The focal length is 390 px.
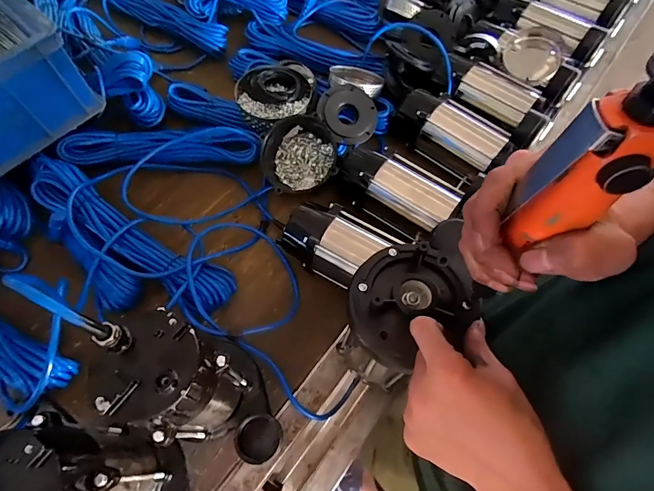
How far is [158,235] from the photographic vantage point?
631mm

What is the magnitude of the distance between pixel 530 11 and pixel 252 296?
2.775ft

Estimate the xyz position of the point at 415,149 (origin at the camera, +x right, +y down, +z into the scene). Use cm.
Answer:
(16.8, -18.3, 74.0)

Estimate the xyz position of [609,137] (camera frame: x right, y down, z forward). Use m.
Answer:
(0.119, -0.046, 0.164)

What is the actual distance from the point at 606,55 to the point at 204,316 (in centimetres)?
102.7

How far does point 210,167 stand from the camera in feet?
2.306

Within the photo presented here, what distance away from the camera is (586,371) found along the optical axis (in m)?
0.261

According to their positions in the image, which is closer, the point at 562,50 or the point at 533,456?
the point at 533,456

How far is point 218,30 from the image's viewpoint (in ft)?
2.696

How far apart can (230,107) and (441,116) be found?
0.390 meters

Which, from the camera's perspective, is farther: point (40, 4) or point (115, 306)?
point (40, 4)

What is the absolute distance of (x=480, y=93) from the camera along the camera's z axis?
2.397 feet

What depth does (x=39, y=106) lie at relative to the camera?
1.975 feet

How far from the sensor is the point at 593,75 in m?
0.867

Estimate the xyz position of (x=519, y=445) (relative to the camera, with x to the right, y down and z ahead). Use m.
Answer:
(0.122, 0.127, 0.245)

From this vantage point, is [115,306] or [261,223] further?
[261,223]

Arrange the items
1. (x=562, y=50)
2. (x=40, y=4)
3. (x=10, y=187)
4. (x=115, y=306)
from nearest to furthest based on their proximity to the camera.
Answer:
1. (x=115, y=306)
2. (x=10, y=187)
3. (x=562, y=50)
4. (x=40, y=4)

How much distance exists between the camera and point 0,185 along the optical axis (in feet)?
2.036

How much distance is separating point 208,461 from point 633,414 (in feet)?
1.555

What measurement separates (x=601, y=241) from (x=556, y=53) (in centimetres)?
72.9

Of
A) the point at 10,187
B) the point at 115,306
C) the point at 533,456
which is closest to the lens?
the point at 533,456

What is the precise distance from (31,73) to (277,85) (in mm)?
381

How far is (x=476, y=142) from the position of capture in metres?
0.675
